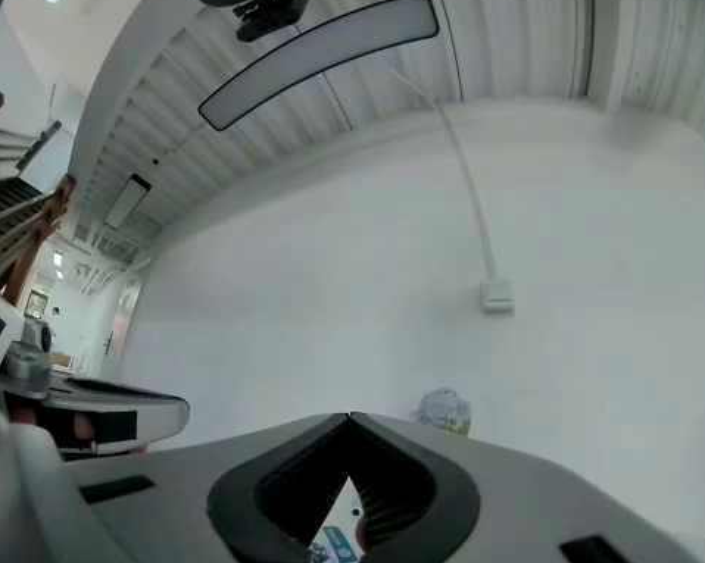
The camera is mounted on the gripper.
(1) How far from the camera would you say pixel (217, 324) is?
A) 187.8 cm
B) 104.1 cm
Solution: B
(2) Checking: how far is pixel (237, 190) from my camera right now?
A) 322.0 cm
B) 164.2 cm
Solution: B
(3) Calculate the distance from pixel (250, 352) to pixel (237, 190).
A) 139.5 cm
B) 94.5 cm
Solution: A
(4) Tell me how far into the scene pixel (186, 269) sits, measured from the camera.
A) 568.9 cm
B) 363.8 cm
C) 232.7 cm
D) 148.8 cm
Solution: D
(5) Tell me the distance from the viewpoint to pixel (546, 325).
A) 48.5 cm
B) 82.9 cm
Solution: A
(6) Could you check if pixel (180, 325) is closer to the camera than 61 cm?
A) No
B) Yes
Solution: A
